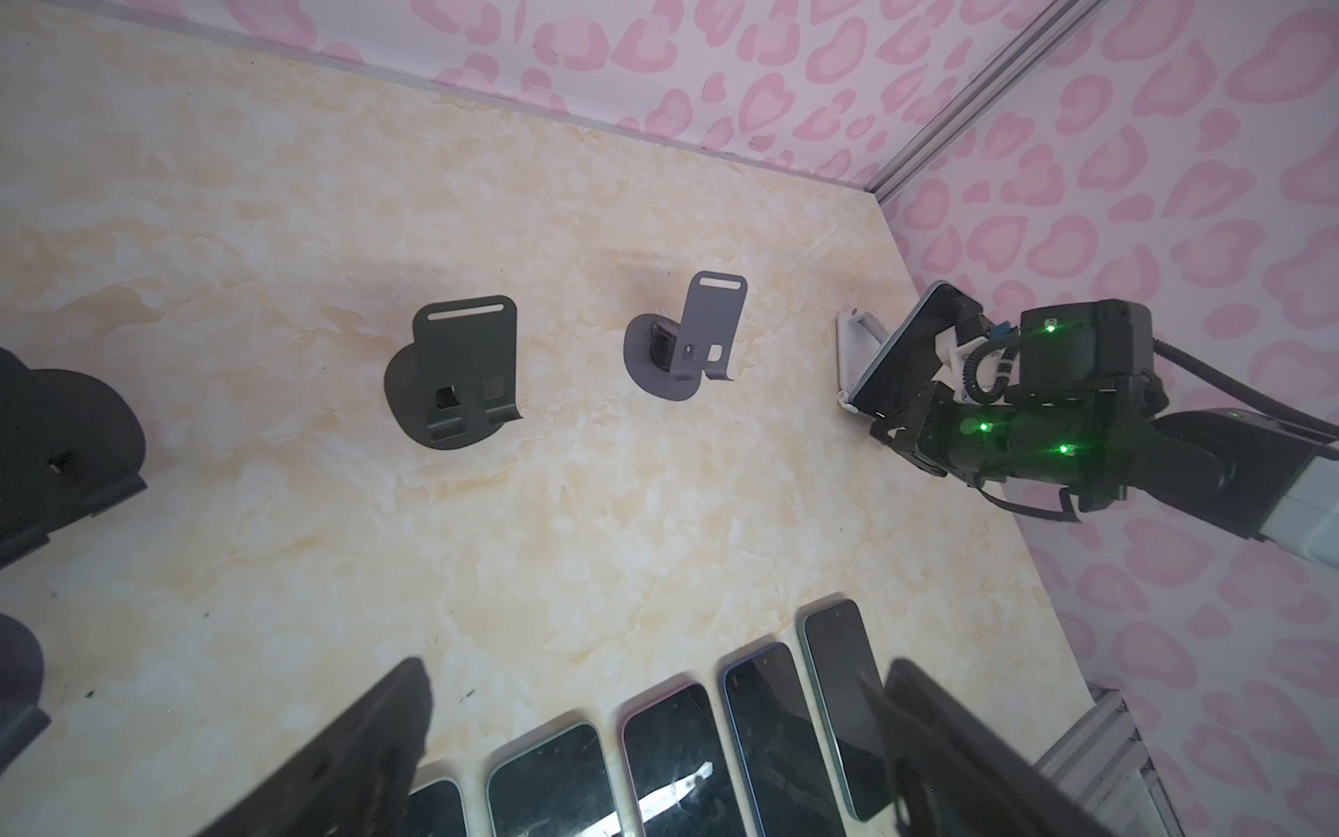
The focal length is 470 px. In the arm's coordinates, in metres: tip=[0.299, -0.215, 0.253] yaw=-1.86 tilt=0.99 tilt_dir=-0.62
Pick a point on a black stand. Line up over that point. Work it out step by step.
Black stand: pixel (465, 367)
Spot straight below the gripper: (472, 669)
Error right in the picture ≈ -0.037 m
Error up in the picture ≈ 0.151 m
Picture right, in the arm's axes = (cos(yaw), sin(yaw)) = (cos(-1.86), sin(-1.86)) = (-0.285, -0.958)
Picture up, in the arm's axes = (-sin(yaw), cos(yaw)) = (0.958, -0.285)
Move = error right × picture right + error up × picture up = -0.037 × (-0.285, -0.958) + 0.151 × (0.958, -0.285) = (0.155, -0.008) m
Target = tip + move = (0.299, -0.215) + (0.155, -0.008) = (0.454, -0.223) m
Distance to move = √(0.155² + (-0.008)²) = 0.155 m
Already lined up (within 0.02 m)? 0.155 ≥ 0.02, so no
